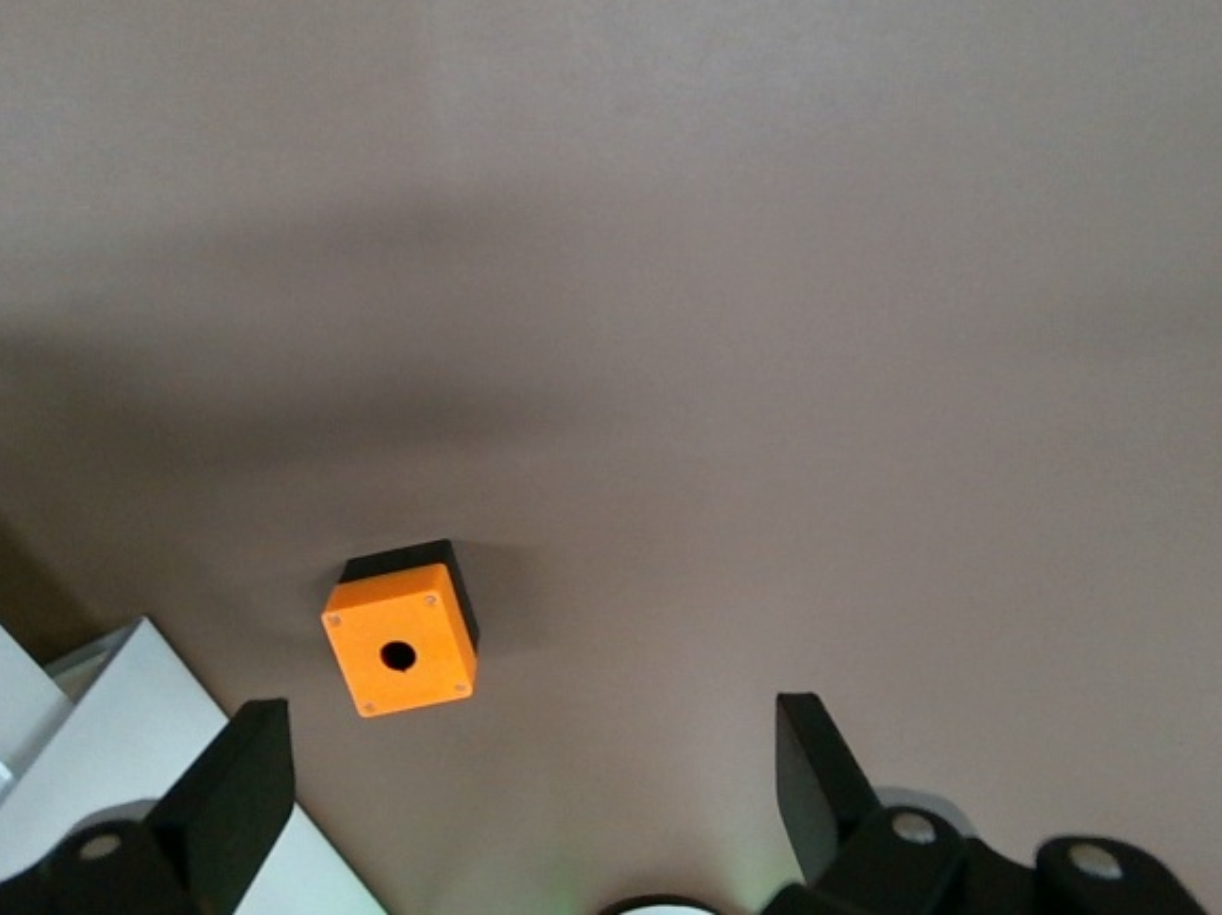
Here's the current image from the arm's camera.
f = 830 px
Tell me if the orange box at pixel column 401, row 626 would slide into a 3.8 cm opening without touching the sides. No
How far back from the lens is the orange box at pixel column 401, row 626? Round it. 0.48 m
